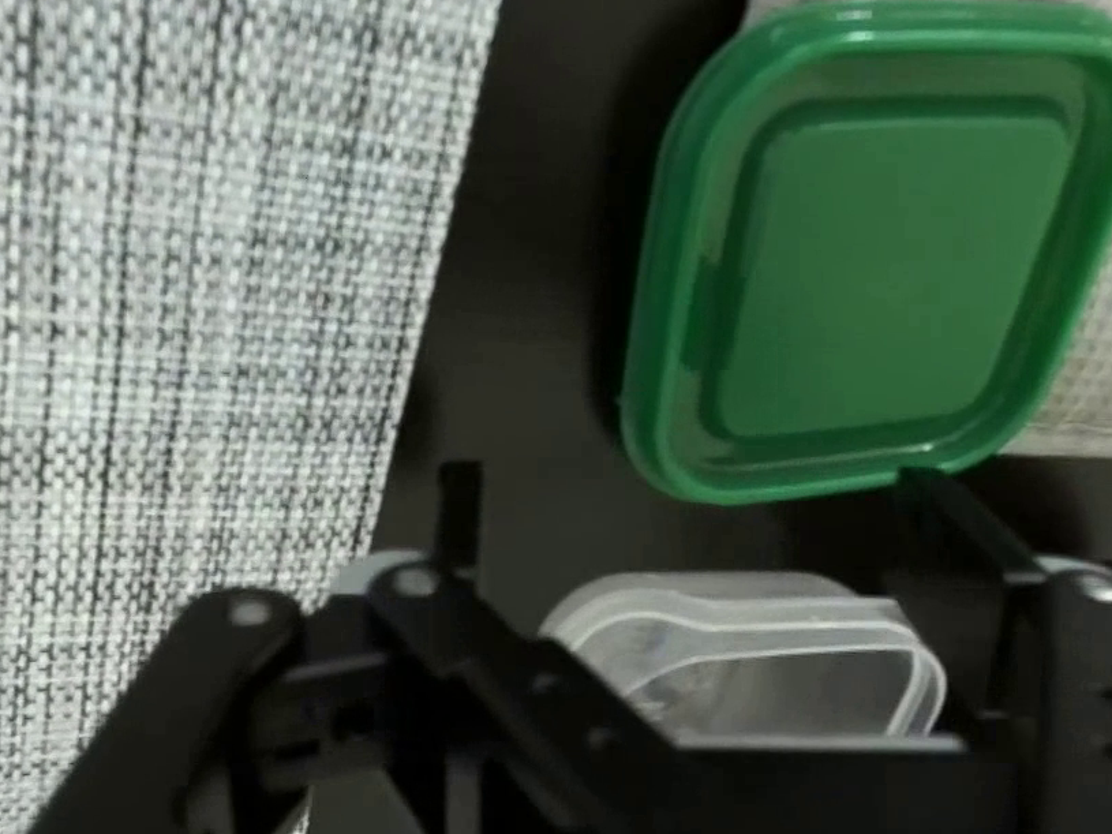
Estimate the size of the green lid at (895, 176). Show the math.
Real size ~ 8.3 cm
Opposite edges: (854, 488), (919, 0)
Size in pixels = sqrt((919 - 854)**2 + (488 - 0)**2) = 492 px
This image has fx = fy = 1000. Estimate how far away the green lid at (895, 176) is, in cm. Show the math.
Depth = focal length * real size / size in pixels = 1000 * 8.3 / 492 = 16.9 cm
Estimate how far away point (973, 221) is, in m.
0.166
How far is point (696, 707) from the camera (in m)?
0.198
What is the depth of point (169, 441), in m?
0.151
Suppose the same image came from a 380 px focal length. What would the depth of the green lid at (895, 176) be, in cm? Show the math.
Depth = focal length * real size / size in pixels = 380 * 8.3 / 492 = 6.4 cm
